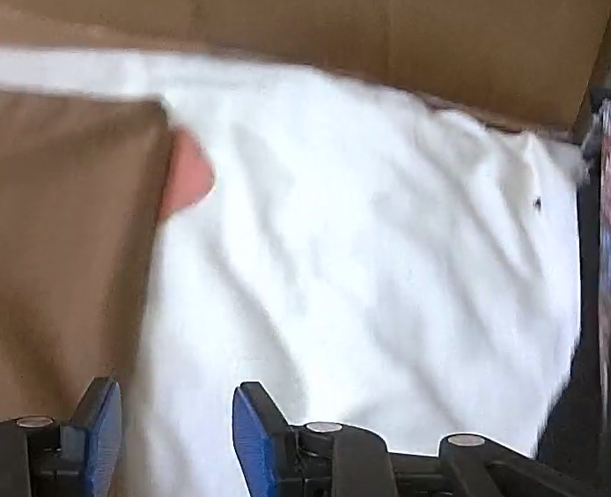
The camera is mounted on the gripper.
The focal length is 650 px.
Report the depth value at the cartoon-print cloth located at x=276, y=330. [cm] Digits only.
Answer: not in frame
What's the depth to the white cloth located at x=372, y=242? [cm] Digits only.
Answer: 28.5
